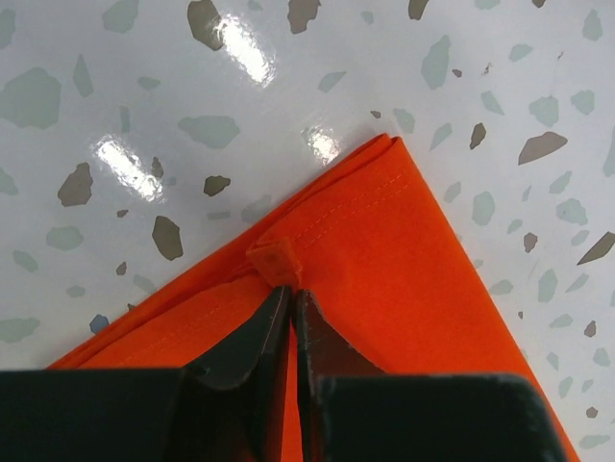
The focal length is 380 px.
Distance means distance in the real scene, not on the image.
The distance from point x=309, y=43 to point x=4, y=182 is one hundred thirty-nine millimetres.
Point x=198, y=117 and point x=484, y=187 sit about one hundred forty-one millimetres from each other.
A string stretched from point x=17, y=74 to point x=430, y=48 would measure one hundred sixty-nine millimetres.
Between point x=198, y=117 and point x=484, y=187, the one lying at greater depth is point x=484, y=187.
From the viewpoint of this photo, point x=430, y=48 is one hundred sixty-five millimetres away.
